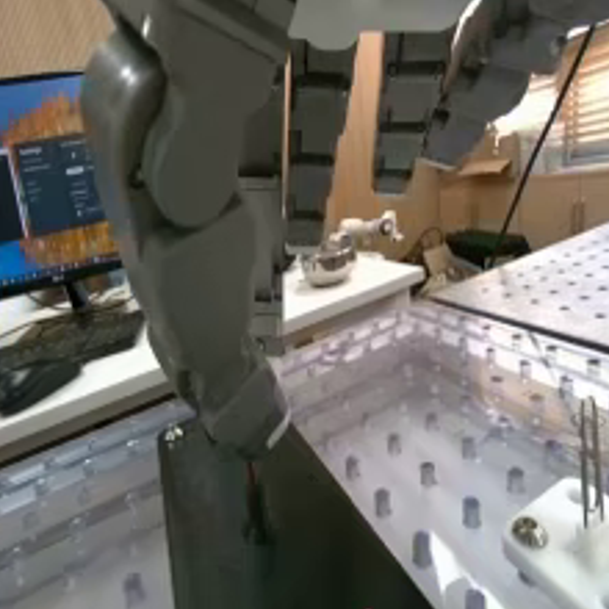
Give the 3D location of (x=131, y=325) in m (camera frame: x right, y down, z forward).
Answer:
(-0.317, 0.029, 0.699)

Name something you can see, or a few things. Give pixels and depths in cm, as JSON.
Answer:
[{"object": "white block", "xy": [563, 530], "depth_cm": 12.1}]

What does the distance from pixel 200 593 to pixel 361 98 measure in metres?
3.116

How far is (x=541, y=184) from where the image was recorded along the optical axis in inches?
95.99

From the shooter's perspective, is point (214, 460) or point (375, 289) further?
point (375, 289)

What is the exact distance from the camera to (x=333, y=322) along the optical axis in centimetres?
66.8

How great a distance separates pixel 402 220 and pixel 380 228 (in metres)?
0.536

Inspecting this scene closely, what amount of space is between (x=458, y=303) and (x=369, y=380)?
135mm

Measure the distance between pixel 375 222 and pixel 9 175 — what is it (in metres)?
2.269

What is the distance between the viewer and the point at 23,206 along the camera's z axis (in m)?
0.788

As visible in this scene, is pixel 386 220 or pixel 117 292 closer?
pixel 117 292

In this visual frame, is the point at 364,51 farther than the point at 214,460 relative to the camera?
Yes

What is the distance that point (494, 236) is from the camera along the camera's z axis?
227.3 cm

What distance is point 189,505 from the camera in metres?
0.166

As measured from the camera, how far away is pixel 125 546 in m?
0.168

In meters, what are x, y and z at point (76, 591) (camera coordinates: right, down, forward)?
(-0.092, 0.087, 0.153)

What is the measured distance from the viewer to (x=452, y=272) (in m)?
2.516

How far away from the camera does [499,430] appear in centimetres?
18.3
